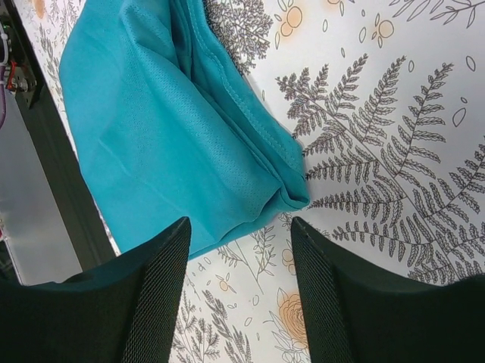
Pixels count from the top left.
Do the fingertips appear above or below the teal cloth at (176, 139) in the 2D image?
Below
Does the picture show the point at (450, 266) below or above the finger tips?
Below
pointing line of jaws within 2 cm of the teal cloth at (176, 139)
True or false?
False
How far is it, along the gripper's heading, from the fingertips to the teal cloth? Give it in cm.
8 cm
